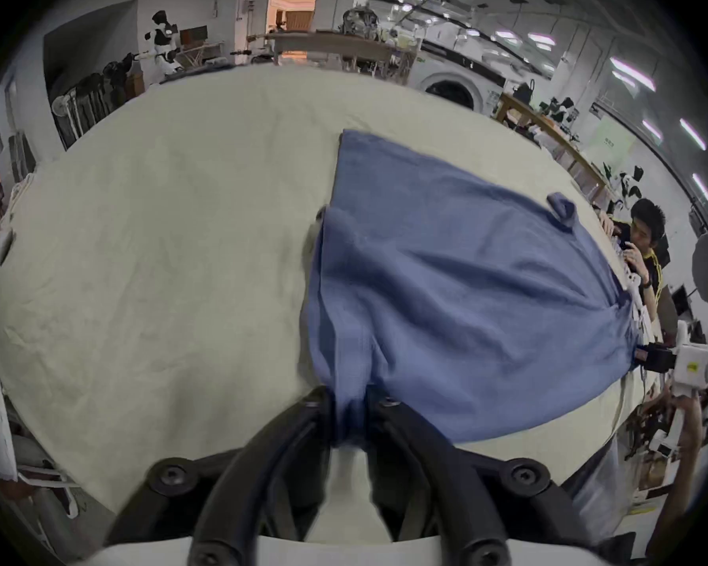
### Please determine how far apart the spot at pixel column 528, row 164 and the spot at pixel column 494, row 129 are. (in cm)
About 24.3 cm.

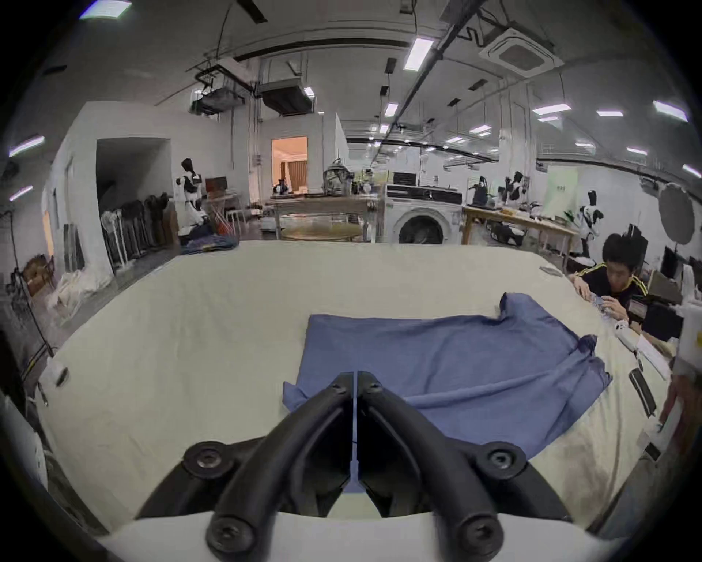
### Please determine how far apart the spot at pixel column 249, row 272 and the spot at pixel column 260, row 394 are. (in cm)
About 46.7 cm.

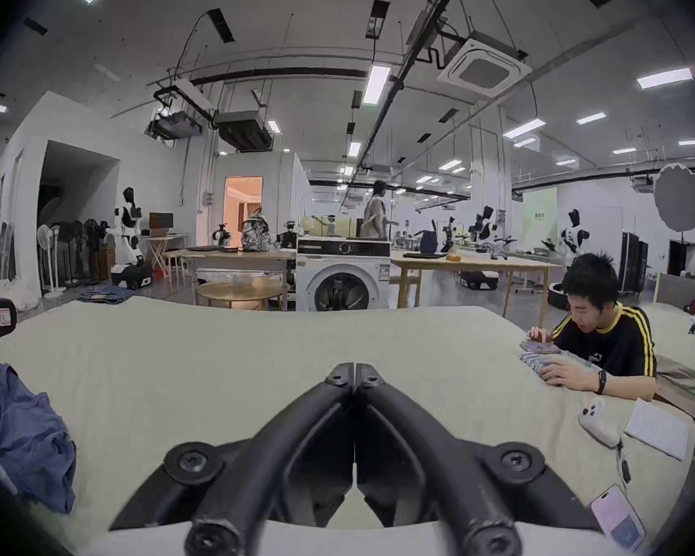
### Please determine how far apart the spot at pixel column 372, row 86 and the spot at pixel column 197, row 286 are. (in cm)
About 394.7 cm.

